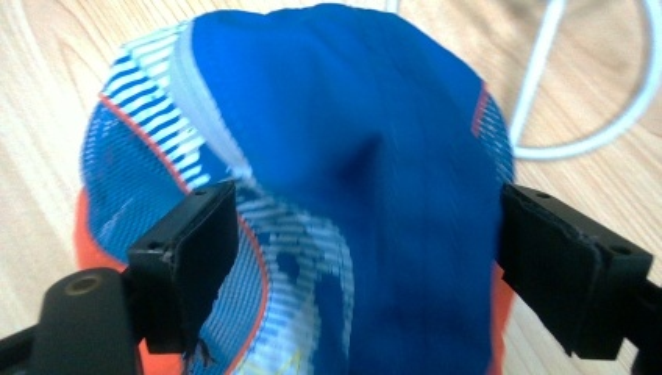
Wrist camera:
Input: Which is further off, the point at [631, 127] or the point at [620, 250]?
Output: The farther one is the point at [631, 127].
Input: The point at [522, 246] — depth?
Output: About 8.3 cm from the camera.
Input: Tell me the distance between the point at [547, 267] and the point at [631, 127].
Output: Approximately 14.7 cm.
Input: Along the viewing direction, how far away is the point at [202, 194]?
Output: 8.6 cm, roughly.
